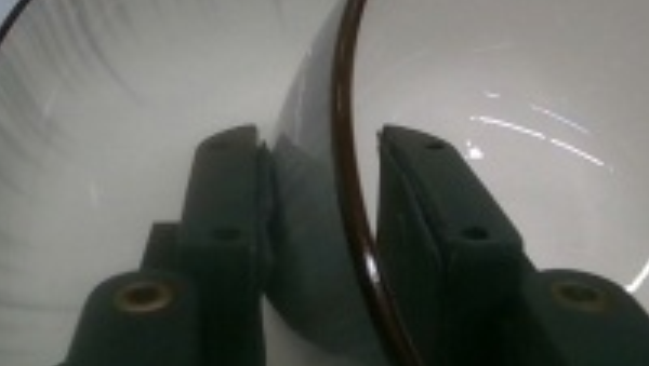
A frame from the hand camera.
### So how far away from us is the surface at <63, 4> in this picture? Give it in cm.
12.1 cm

### need distance the surface at <98, 134> to the surface at <73, 276>
Give it in cm.
2.8 cm

### How much is the distance from the surface at <439, 315> to the surface at <235, 11>? Give it in cm.
10.3 cm

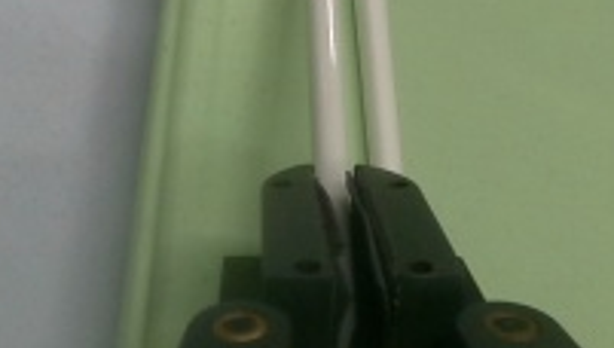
### So how far away from us is the surface at <93, 264> in this picture? Give it in cm.
10.8 cm

### need distance the surface at <93, 264> to the surface at <539, 71>
Give it in cm.
13.9 cm

### How much is the distance from the surface at <22, 102> to the surface at <481, 50>? Give it in cm.
12.1 cm

